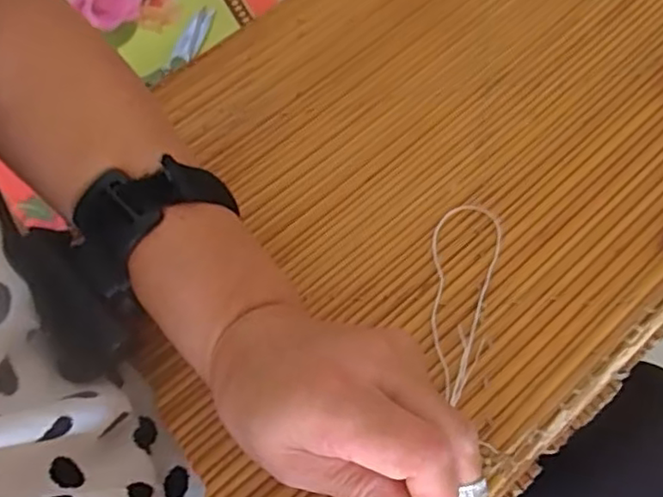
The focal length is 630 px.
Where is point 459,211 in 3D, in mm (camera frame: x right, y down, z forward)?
(74, -20, 347)

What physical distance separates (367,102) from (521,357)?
0.21 metres

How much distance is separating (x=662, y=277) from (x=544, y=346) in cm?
6.6

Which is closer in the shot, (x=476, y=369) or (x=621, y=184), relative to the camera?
(x=476, y=369)

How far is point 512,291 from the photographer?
30.7 centimetres

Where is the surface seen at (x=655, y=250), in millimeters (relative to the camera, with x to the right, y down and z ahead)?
(161, 1, 291)

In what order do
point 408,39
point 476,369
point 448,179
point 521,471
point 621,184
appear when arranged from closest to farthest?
point 521,471, point 476,369, point 621,184, point 448,179, point 408,39

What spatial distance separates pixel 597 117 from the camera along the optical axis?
35.1cm

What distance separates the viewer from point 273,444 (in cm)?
24.3

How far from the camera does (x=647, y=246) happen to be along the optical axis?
0.29 m

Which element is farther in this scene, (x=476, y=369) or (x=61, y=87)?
(x=61, y=87)

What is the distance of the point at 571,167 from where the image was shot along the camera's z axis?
1.106 feet

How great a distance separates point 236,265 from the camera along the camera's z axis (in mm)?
296

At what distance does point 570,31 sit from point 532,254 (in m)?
0.17

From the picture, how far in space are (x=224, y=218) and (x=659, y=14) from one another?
0.971ft

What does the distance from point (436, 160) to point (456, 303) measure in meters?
0.10

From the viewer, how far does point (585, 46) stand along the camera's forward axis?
1.270ft

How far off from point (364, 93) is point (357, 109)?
0.049ft

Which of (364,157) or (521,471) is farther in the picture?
(364,157)

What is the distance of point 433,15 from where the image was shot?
0.46 meters

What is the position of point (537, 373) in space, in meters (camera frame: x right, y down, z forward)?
(0.096, 0.058, 0.277)

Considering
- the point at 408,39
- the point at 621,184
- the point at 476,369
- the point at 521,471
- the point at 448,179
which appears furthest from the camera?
the point at 408,39

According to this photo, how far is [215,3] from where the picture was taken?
908 mm
